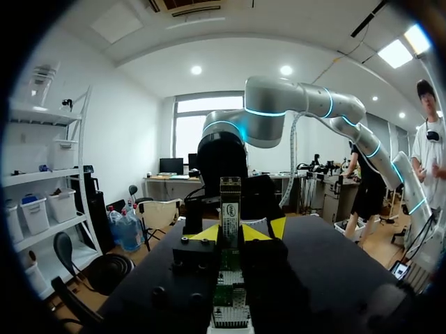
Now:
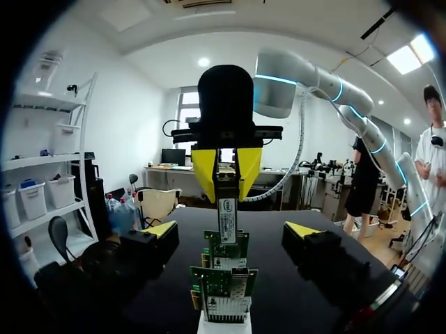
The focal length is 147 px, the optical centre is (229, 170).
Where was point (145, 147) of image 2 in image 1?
[143, 158]
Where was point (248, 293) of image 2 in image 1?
[248, 302]
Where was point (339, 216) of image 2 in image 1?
[340, 216]
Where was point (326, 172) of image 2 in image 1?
[324, 174]
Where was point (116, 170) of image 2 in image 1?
[114, 181]
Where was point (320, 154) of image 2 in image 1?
[317, 155]
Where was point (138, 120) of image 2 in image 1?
[134, 131]
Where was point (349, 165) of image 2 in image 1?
[347, 164]
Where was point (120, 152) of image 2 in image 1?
[119, 164]
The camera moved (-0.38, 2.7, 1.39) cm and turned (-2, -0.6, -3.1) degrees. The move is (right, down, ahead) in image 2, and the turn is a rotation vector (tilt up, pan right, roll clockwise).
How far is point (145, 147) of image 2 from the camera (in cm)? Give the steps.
Same point in image 1: (143, 158)
Lens distortion: too large to triangulate
Depth ≈ 254.8 cm
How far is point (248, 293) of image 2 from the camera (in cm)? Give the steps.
Same point in image 1: (248, 302)
Lens distortion: too large to triangulate
Depth ≈ 11.9 cm
